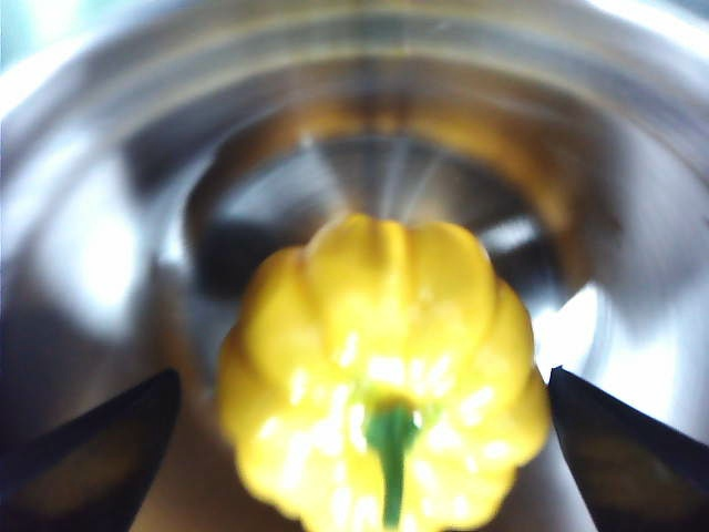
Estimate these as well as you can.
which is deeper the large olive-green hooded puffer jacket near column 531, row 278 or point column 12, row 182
No large olive-green hooded puffer jacket in view, so I can't say.

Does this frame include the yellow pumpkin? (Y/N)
Y

